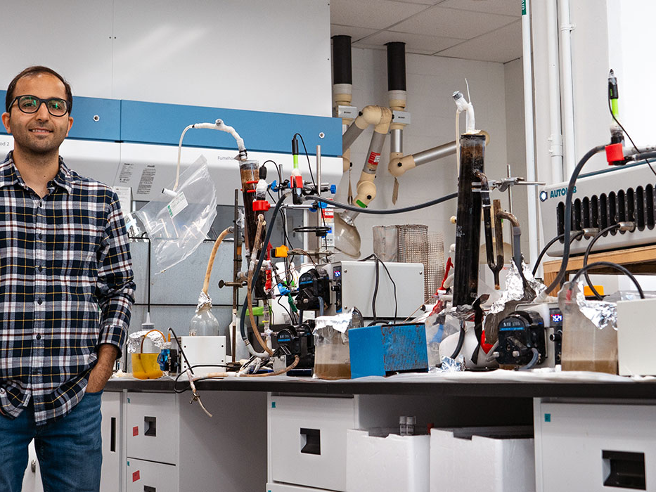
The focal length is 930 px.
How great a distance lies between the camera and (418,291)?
2.58 metres

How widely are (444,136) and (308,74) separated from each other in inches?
62.4

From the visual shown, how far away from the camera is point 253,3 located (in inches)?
210

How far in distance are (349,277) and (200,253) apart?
2.83 m

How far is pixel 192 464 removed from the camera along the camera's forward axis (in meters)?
2.70

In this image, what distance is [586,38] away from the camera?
335cm

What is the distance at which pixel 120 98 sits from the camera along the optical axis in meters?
4.98

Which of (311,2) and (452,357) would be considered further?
(311,2)

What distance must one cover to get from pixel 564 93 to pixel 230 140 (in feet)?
7.29

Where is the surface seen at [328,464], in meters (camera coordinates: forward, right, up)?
(2.05, 0.00, -0.48)

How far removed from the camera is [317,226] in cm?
276

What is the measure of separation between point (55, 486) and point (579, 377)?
3.72ft

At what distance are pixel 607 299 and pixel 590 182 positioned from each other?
0.37 metres

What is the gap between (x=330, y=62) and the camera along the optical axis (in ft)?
18.3

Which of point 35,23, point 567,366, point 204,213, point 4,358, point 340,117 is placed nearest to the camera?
point 567,366

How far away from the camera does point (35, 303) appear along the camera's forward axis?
6.37ft

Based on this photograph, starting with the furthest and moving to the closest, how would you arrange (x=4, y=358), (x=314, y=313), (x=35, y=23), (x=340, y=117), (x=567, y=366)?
(x=340, y=117) → (x=35, y=23) → (x=314, y=313) → (x=4, y=358) → (x=567, y=366)

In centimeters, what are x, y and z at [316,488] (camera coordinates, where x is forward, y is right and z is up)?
(211, -3, -55)

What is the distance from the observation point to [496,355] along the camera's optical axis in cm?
193

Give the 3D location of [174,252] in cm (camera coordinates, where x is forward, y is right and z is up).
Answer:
(373, -61, -3)

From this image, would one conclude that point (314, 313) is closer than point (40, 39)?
Yes

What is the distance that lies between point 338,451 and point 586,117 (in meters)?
1.86

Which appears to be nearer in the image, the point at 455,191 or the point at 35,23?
the point at 455,191
